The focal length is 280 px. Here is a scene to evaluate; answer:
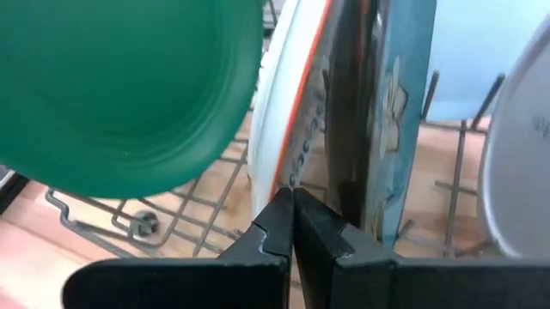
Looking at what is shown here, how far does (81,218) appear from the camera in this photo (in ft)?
1.02

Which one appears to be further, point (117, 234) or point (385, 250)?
point (117, 234)

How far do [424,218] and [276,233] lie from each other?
0.641 ft

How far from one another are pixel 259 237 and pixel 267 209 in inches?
0.71

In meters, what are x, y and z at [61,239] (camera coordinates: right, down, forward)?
(-0.231, 0.095, 0.302)

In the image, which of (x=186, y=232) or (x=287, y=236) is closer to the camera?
(x=287, y=236)

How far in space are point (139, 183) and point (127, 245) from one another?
15.7 cm

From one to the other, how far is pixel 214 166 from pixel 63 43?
7.37 inches

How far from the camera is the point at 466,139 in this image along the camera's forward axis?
0.802 feet

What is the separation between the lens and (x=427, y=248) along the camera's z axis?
0.21 meters

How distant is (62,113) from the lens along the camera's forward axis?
139 mm

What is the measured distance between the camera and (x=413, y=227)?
22.0 centimetres

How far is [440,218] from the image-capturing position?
21.8cm

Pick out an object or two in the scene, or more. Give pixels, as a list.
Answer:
- teal plate (397, 112)

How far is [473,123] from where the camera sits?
0.781 feet

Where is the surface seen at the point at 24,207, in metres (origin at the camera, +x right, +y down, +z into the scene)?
(-0.308, 0.068, 0.342)

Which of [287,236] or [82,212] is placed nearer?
[287,236]

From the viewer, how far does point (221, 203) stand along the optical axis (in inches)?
10.85
